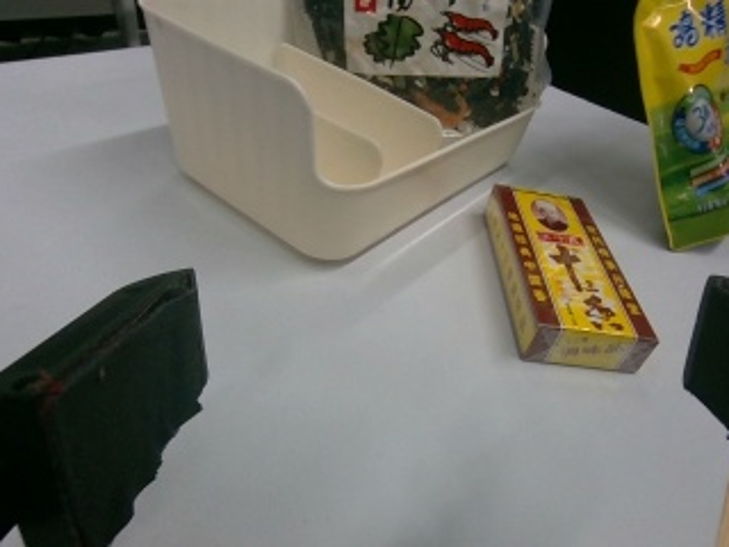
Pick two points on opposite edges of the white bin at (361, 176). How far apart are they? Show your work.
True size: about 16.6 cm
Opposite edges: (155, 61), (447, 195)
Apparent size = sqrt((447 - 155)^2 + (195 - 61)^2) = 321 px
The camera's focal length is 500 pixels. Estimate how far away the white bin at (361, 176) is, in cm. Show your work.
Depth = focal length * true size / apparent size = 500 * 16.6 / 321 = 25.9 cm
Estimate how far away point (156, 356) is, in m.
0.074
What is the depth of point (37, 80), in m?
0.339
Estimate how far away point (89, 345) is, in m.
0.064
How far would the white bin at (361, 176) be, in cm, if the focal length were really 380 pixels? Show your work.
Depth = focal length * true size / apparent size = 380 * 16.6 / 321 = 19.7 cm
